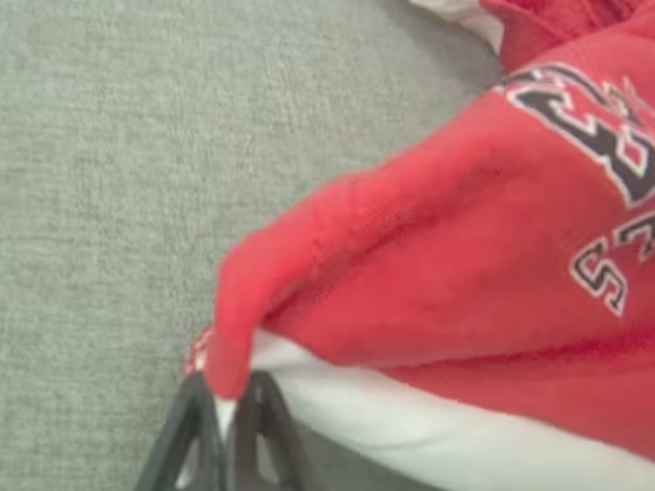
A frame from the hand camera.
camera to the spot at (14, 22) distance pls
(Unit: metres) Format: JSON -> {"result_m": 0.208}
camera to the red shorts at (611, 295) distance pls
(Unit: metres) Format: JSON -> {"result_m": 0.151}
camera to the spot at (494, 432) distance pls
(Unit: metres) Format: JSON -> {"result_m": 0.132}
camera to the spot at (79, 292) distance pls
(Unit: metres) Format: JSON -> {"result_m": 0.151}
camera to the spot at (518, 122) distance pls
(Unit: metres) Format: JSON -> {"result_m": 0.135}
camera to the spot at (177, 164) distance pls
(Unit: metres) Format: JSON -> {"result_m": 0.184}
